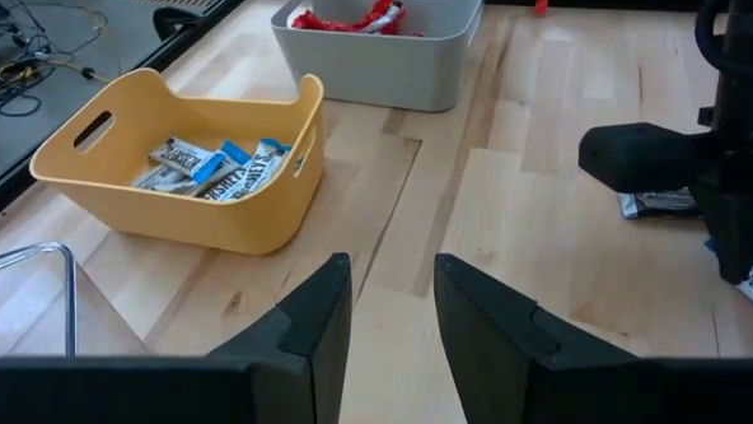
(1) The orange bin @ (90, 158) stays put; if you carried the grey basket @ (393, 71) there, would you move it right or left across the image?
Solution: left
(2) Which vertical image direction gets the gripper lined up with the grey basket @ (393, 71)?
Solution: up
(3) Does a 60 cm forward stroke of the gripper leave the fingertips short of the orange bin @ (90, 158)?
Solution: no
